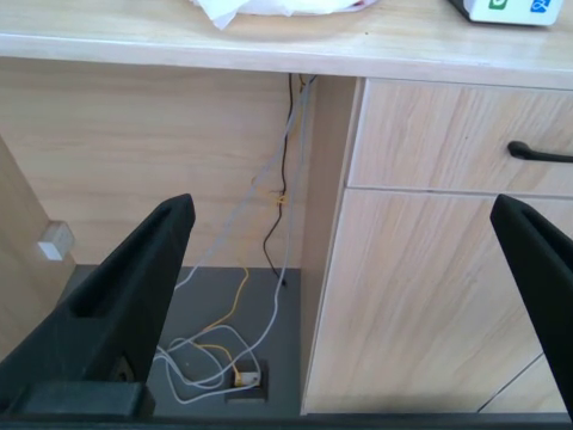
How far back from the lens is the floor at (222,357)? 1.149 m
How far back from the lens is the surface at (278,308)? 1.239 m
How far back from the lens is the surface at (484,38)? 0.388 m
